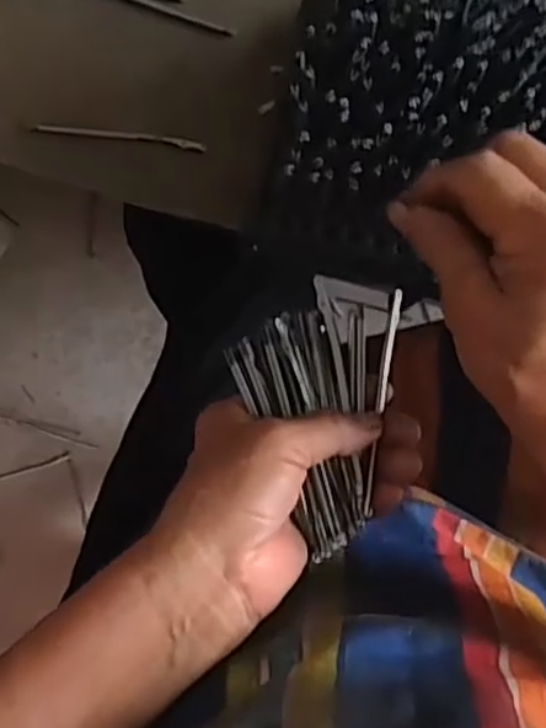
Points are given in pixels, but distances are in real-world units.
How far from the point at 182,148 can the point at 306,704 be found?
12.76 inches

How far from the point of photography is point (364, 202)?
33.9cm

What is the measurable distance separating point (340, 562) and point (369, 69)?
0.230m

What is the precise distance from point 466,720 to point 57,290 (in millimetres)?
799

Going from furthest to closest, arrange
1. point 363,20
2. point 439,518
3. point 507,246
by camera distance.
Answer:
point 439,518
point 363,20
point 507,246

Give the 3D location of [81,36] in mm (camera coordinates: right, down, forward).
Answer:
(-113, -192, 454)

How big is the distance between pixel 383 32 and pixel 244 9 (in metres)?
0.151

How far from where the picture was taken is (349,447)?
0.328 metres

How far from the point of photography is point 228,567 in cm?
29.3

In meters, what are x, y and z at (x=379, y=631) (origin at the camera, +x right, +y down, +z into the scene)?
(0.044, 0.109, 0.300)

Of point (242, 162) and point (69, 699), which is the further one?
point (242, 162)

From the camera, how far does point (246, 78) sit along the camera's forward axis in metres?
0.458

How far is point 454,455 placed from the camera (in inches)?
20.34

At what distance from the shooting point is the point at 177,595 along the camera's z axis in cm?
28.7

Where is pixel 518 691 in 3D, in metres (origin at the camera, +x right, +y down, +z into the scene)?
(0.093, 0.124, 0.276)

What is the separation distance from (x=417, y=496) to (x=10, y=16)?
0.364m

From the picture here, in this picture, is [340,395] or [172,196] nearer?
[340,395]

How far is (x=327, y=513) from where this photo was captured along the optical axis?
1.109 feet

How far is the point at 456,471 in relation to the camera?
514 mm

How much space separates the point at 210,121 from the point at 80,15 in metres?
0.097

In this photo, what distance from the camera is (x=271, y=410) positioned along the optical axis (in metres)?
0.338

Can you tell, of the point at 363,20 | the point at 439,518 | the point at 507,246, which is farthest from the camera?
the point at 439,518

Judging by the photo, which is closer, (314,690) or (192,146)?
(314,690)
